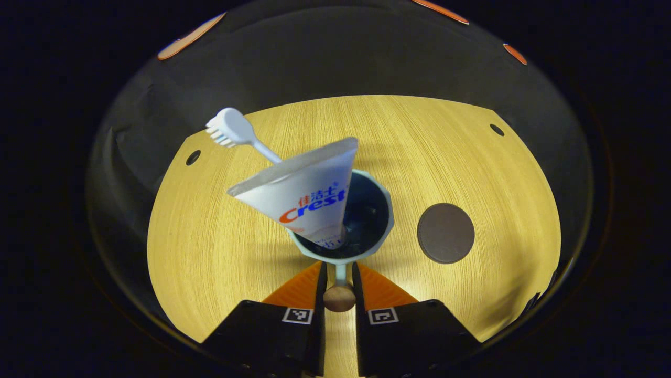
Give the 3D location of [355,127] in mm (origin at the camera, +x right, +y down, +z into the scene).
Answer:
(42, -145, 309)

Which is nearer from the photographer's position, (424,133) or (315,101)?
(424,133)

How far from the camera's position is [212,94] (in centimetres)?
28.2

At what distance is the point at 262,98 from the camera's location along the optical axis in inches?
13.94

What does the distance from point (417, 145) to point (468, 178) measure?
119mm

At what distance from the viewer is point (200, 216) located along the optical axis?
24.4 cm

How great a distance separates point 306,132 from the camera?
0.32 meters

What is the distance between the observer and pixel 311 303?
0.08 meters

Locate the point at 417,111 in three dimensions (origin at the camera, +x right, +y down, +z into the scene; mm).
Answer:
(199, -220, 324)

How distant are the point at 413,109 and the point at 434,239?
33.6cm

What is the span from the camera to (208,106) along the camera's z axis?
32.0 cm

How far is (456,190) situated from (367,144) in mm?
179

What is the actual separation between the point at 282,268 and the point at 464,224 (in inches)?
10.57

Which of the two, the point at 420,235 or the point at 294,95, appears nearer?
the point at 420,235

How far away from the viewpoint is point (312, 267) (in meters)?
0.14

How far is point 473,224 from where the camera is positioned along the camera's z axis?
18.6cm

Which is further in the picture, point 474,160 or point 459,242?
point 474,160

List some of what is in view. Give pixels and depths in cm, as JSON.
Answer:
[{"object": "worktop", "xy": [209, 252], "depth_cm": 20.7}]
